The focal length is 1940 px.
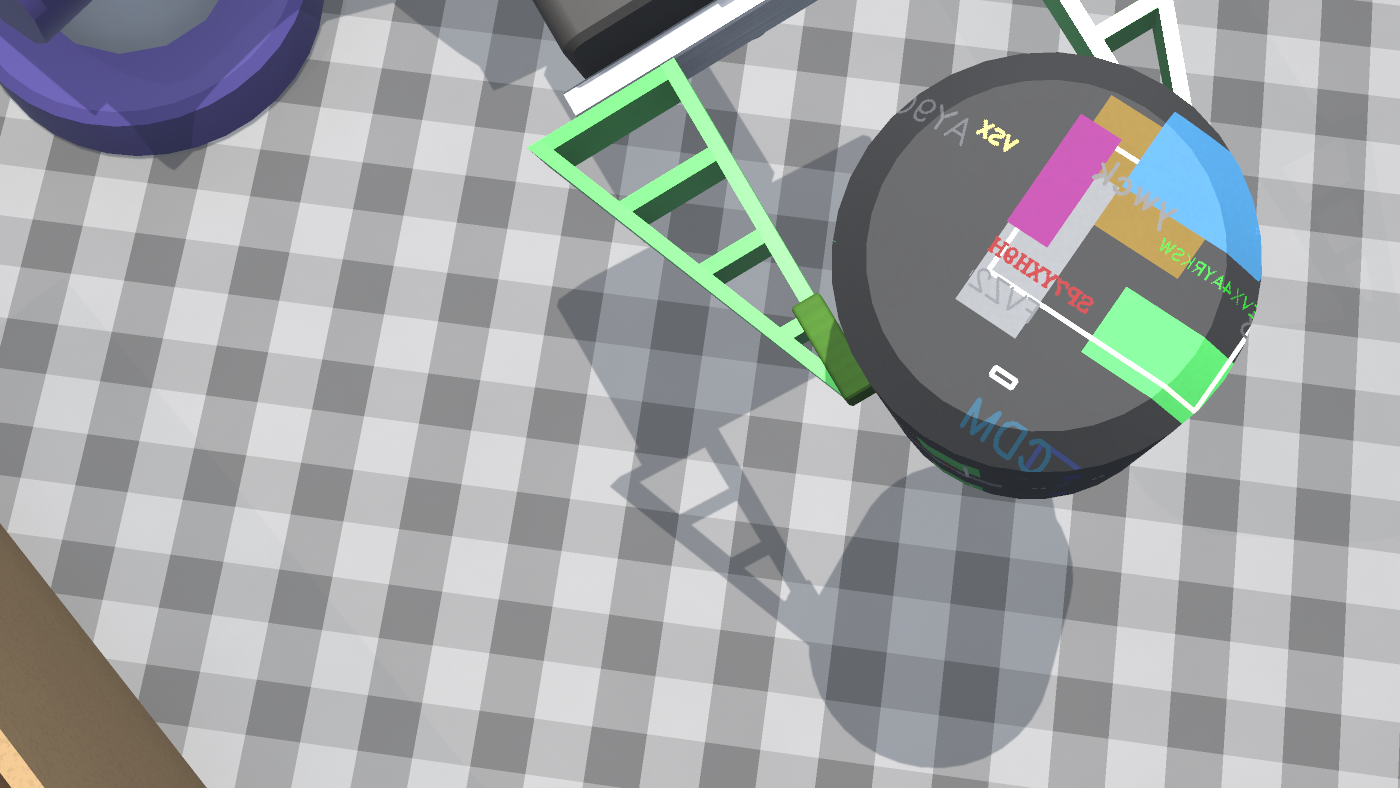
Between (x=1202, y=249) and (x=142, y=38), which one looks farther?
(x=142, y=38)

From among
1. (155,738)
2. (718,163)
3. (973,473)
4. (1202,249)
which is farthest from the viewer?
(155,738)

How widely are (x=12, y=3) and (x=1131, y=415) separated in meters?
0.456

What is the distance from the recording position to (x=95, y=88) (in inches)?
28.37

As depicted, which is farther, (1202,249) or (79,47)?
(79,47)

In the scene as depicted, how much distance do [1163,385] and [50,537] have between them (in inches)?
20.26

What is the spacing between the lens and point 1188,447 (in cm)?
71.4

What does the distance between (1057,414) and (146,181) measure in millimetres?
528

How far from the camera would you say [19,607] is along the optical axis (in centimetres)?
61.5

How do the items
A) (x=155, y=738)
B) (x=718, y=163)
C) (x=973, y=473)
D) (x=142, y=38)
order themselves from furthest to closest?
1. (x=142, y=38)
2. (x=155, y=738)
3. (x=718, y=163)
4. (x=973, y=473)

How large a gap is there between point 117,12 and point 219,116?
0.056 m

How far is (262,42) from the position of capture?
28.56 inches

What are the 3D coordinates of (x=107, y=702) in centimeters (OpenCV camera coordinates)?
(-19.2, 10.0, 63.0)

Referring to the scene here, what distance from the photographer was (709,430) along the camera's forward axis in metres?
0.717

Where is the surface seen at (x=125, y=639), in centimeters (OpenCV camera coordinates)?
(-20.6, 8.8, 69.6)

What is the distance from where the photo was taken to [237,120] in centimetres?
74.4

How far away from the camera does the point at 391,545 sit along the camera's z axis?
706 mm

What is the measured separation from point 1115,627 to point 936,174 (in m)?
0.421

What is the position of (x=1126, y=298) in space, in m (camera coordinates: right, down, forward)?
(0.066, -0.015, 0.300)

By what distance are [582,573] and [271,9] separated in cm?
24.2

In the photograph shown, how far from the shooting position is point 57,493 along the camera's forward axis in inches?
28.03

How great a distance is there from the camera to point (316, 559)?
0.704m
